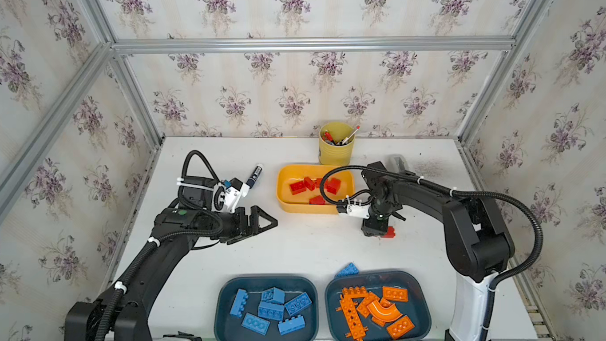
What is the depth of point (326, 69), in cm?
108.2
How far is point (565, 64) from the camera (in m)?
0.839
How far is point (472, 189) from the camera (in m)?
1.116
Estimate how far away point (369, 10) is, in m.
0.942
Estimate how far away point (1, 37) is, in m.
0.631
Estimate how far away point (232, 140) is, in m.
1.232
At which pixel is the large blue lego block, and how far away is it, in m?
(299, 302), 0.830 m
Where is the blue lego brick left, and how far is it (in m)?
(259, 325), 0.803 m
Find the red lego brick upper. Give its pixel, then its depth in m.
(297, 188), 1.063 m
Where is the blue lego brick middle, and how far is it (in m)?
(295, 323), 0.784 m
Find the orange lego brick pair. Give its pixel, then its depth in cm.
(400, 295), 85.2 cm
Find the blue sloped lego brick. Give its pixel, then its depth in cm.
(271, 295), 82.3 cm
